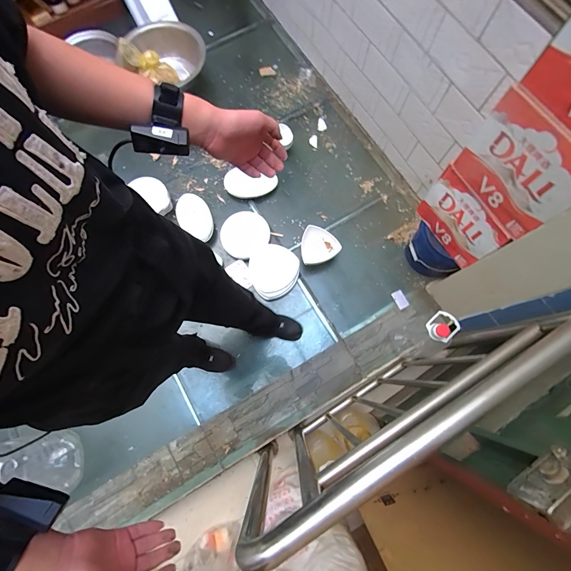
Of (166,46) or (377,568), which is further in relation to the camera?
(166,46)

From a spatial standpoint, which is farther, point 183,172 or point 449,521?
point 183,172

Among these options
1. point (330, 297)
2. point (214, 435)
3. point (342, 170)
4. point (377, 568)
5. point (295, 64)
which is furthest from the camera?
point (295, 64)

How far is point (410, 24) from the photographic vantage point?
1114 mm

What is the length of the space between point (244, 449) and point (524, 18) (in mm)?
1648

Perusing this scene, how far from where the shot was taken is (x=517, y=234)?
2.936 feet

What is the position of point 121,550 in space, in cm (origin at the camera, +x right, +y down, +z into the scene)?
(-21.9, 35.4, 41.9)

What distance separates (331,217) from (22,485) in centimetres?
142.6

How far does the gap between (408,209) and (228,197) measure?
0.902 m

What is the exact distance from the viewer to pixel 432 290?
4.654ft

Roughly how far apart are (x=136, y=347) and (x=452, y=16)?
4.281 feet

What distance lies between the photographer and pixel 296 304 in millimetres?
1450

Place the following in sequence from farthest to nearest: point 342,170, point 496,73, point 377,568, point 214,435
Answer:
point 342,170 → point 214,435 → point 377,568 → point 496,73

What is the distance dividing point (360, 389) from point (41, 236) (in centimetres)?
130.3

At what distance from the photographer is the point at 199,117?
1.407 feet

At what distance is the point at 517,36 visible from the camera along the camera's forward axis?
842 millimetres

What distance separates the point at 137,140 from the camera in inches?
15.58

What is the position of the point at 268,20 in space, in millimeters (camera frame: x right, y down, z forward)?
(-103, -1616, 1914)

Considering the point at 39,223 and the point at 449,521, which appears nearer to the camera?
the point at 39,223

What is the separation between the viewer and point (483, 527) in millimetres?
1021

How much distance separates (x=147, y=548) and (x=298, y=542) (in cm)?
24.8

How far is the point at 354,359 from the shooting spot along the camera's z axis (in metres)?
1.371

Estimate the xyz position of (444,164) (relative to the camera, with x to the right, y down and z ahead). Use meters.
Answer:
(0.670, -0.511, 1.324)
